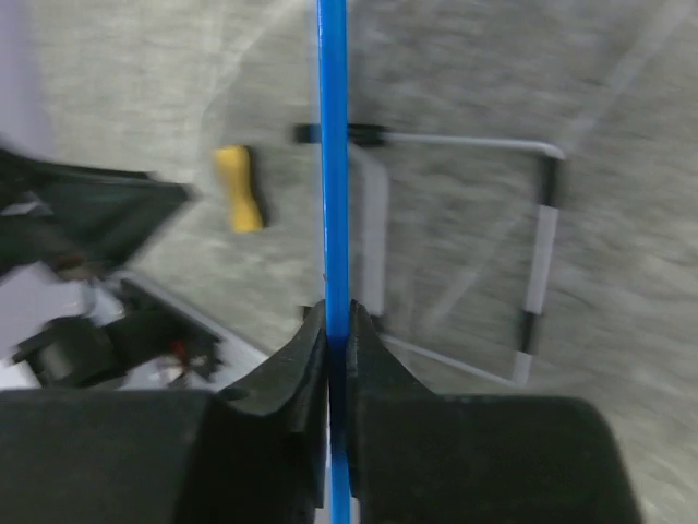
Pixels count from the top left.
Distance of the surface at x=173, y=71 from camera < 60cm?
Yes
